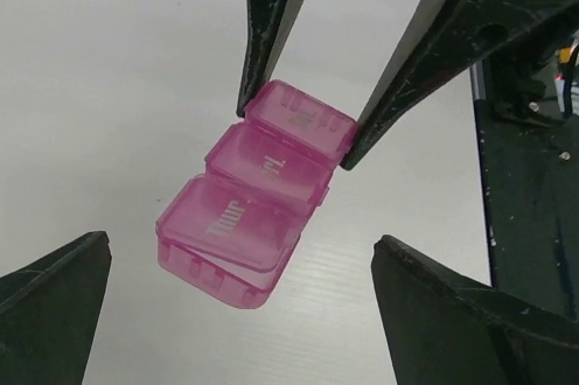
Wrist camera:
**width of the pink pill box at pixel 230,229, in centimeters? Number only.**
3.7

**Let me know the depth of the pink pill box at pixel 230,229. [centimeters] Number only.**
13.5

